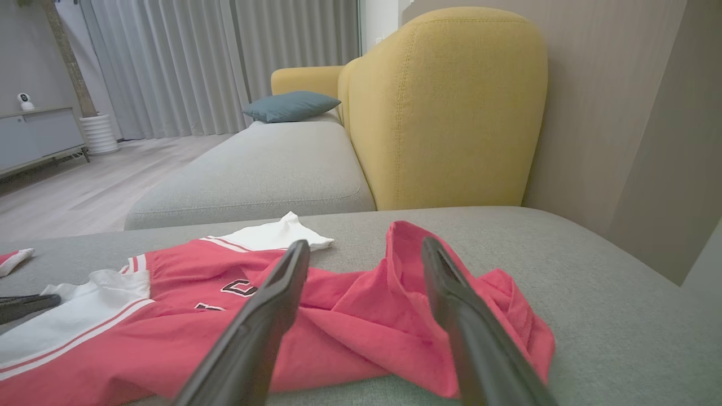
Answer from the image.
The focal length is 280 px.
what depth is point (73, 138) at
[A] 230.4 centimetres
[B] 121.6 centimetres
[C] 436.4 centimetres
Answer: A
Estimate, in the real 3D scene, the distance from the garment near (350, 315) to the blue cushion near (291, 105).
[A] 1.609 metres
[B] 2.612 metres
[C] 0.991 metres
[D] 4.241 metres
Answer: A
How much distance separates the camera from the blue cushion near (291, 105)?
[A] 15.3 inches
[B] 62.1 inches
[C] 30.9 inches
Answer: B
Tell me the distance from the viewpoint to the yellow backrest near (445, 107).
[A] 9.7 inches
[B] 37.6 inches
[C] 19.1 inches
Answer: C
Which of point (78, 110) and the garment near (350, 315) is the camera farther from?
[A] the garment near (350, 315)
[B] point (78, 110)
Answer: B
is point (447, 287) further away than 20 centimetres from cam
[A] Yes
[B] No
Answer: B
